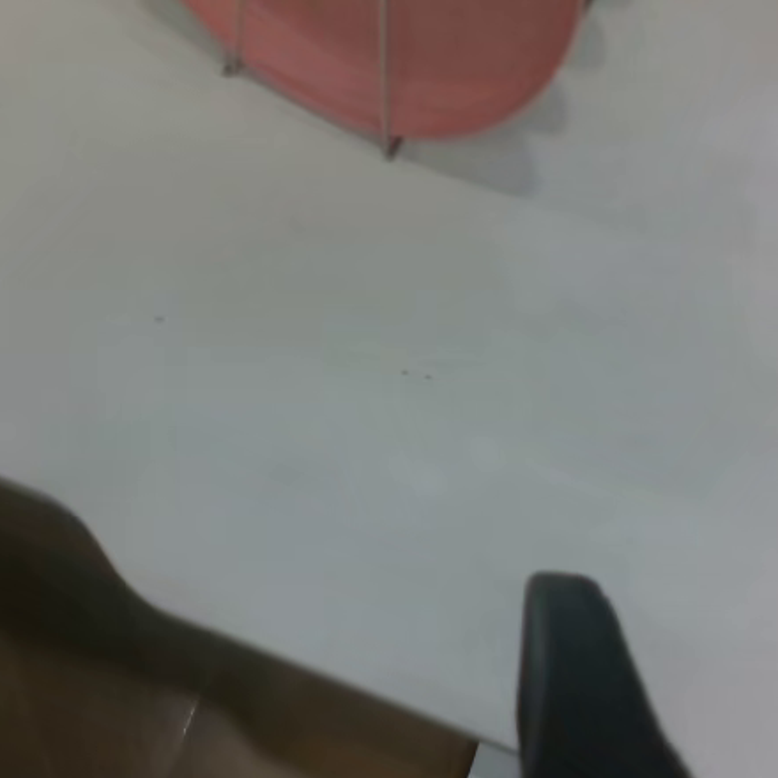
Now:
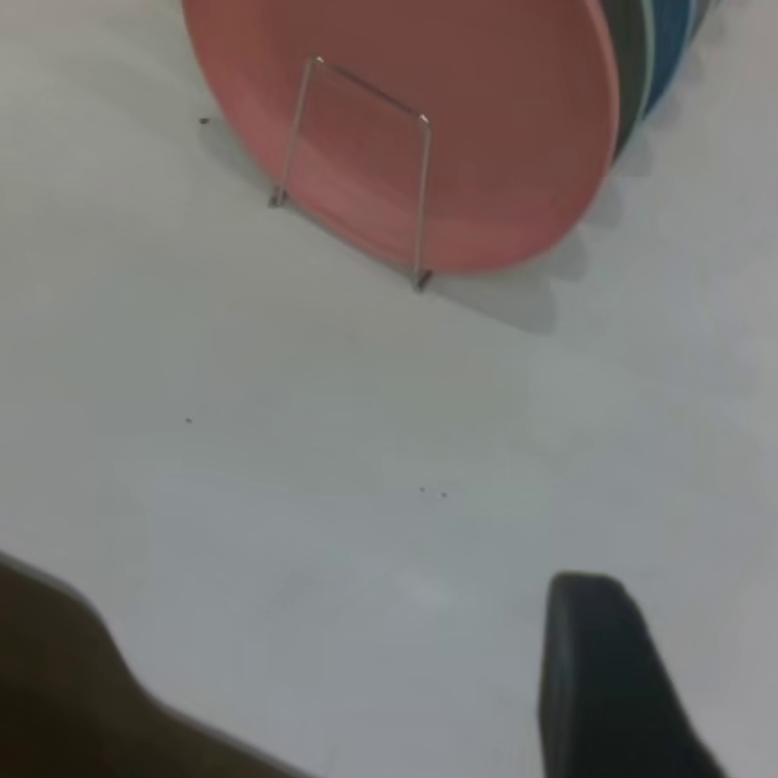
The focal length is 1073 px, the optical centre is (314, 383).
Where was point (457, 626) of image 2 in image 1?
[447, 509]
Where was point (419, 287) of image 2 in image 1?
[390, 155]
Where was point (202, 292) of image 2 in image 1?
[161, 180]
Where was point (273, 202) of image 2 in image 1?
[226, 71]
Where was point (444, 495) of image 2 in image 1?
[428, 377]
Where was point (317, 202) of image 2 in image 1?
[275, 69]
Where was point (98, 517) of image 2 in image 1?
[76, 429]
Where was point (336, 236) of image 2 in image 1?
[299, 105]
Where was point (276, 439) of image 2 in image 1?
[251, 333]
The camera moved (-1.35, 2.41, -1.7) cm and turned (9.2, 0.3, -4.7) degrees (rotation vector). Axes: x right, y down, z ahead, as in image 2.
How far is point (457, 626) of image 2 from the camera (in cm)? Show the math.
Match in image 1: (447, 509)
Lens distortion: small
Corrected for the turn = (447, 509) rotated by (-9.2, -0.3, 4.7) degrees = (427, 699)
Shift in y = 699 − 626 = 73 px
Pixels from centre = 699 − 383 = 316 px
Depth = (focal length × move down − pixels from centre × move ahead) / shift = (1073 × 2.41 − 316 × (-1.7)) / 73 = (2585.93 − (-537.2)) / 73 = 3123.13 / 73 = 42.8 cm
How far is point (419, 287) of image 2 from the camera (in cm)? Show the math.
Match in image 1: (390, 155)
Lens distortion: small
Corrected for the turn = (390, 155) rotated by (-9.2, -0.3, 4.7) degrees = (394, 337)
Shift in y = 337 − 287 = 50 px
Pixels from centre = 337 − 383 = -46 px
Depth = (focal length × move down − pixels from centre × move ahead) / shift = (1073 × 2.41 − (-46) × (-1.7)) / 50 = (2585.93 − 78.2) / 50 = 2507.73 / 50 = 50.2 cm
